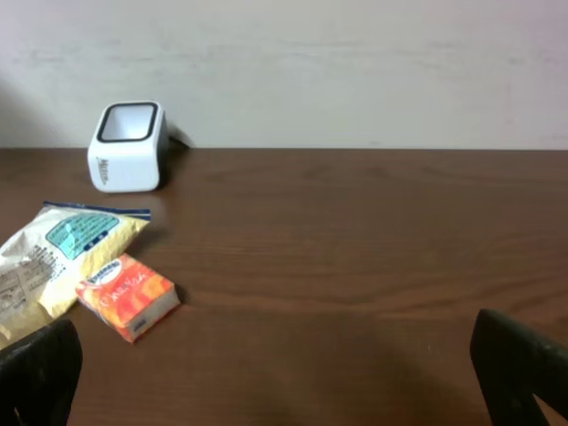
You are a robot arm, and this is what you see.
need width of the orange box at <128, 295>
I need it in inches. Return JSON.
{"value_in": 2.1}
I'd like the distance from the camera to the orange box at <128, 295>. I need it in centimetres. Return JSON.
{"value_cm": 30.3}
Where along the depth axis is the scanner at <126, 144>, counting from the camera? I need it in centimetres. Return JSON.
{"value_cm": 48.5}
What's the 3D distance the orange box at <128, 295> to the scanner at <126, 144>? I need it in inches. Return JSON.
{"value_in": 9.7}
